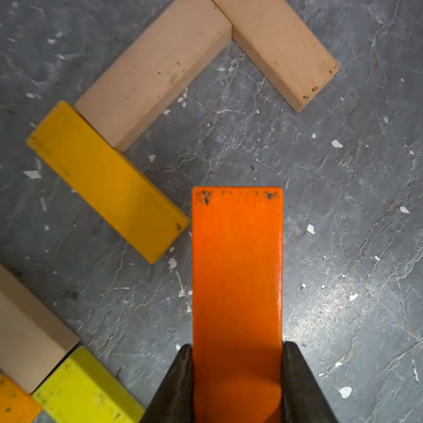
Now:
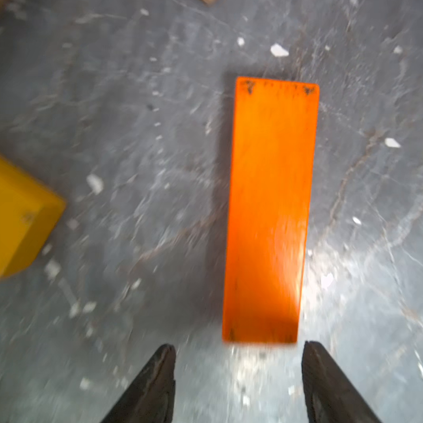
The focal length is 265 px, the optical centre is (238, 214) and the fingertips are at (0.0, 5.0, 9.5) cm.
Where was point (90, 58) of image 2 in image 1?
[220, 134]
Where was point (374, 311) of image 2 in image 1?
[384, 324]
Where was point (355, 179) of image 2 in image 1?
[378, 231]
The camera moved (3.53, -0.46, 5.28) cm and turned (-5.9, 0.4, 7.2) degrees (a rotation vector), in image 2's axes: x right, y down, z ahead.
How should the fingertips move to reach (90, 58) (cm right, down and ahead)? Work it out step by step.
In image 1: (220, 134)
Lens distortion: small
Corrected for the turn = (220, 134) rotated by (5.9, -0.4, -7.2) degrees = (205, 106)
Parallax in x = 205 - 90 = 115 px
Pixels from centre = 205 - 238 = -33 px
Depth = (focal length × move right - pixels from centre × move ahead) / parallax = (265 × 3.53 - (-33) × 5.28) / 115 = (935.45 - (-174.24)) / 115 = 1109.69 / 115 = 9.6 cm
Right of the camera ≈ -5.4 cm
Down from the camera ≈ -5.3 cm
Offset = (right, down, depth) - fingertips = (-5.4, -5.3, 9.6) - (0.0, 5.0, 9.5) = (-5.4, -10.3, 0.1) cm
Between the fingers? no
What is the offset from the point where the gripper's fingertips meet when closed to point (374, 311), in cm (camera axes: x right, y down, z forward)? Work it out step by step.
In image 1: (384, 324)
Lens distortion: small, but non-square pixels can throw off triangulation
Depth by eye ≈ 11.2 cm
Right of the camera ≈ 5.8 cm
Down from the camera ≈ 3.9 cm
Offset = (right, down, depth) - fingertips = (5.8, 3.9, 11.2) - (0.0, 5.0, 9.5) = (5.8, -1.1, 1.7) cm
Between the fingers? no
